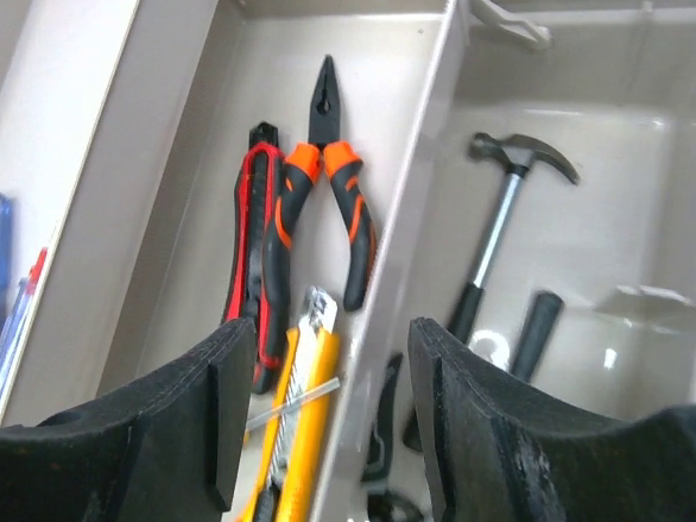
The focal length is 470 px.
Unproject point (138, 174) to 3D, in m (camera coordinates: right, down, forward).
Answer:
(-0.103, -0.042, 0.229)

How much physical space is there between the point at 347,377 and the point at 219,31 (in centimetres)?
23.7

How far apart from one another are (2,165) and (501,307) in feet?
1.117

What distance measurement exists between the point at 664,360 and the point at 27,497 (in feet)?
0.929

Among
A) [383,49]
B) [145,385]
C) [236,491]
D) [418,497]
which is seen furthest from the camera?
[418,497]

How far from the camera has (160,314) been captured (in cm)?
29.7

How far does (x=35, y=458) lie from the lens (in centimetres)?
4.6

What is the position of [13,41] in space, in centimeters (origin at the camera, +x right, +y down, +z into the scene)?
(-21.7, -14.2, 30.3)

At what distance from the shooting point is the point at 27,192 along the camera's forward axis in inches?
10.52

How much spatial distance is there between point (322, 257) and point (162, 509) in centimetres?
19.0

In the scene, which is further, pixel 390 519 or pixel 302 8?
pixel 390 519

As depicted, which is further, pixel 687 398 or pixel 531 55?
pixel 531 55

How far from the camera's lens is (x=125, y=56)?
0.696 ft

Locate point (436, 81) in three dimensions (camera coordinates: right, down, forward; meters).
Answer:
(0.042, -0.085, 0.222)

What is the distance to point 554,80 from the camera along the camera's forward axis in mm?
325

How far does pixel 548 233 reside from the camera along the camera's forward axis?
33.9 cm

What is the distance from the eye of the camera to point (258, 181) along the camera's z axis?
0.900ft

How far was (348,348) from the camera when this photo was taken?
24.0 cm

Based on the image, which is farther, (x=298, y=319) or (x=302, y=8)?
(x=302, y=8)

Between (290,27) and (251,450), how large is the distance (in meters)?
0.262

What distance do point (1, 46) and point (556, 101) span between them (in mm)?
380

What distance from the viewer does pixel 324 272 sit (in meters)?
0.257

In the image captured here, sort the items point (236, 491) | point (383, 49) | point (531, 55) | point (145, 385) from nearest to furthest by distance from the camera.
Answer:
point (145, 385) → point (236, 491) → point (383, 49) → point (531, 55)
